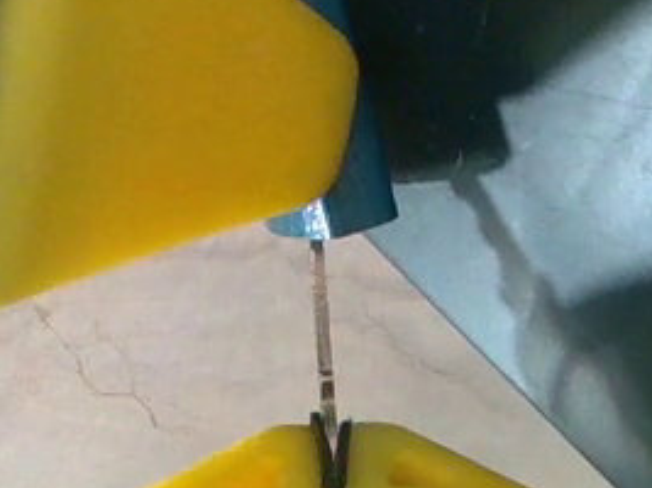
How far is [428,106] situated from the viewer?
0.317 ft

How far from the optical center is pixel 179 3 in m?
0.069

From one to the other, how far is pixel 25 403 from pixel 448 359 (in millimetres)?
113

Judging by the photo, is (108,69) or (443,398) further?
(443,398)

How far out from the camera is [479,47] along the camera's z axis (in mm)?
87

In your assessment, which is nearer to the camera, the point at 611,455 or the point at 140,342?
the point at 611,455

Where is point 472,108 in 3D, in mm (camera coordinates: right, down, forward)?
(14, -13, 91)

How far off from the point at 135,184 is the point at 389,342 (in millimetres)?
132

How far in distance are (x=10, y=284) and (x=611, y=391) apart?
5.3 cm

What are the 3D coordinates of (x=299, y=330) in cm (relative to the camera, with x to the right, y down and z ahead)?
(-0.6, 1.8, 20.9)

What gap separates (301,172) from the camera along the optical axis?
0.283 ft

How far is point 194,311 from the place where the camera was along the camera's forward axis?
0.227 m

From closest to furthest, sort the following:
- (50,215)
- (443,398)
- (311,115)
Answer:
(50,215), (311,115), (443,398)

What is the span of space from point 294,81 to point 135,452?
155mm

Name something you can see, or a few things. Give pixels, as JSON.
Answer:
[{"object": "key", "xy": [323, 340]}]

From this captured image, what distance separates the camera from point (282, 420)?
203 mm

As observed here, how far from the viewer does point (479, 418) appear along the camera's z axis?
7.15 inches

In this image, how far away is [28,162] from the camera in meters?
0.062
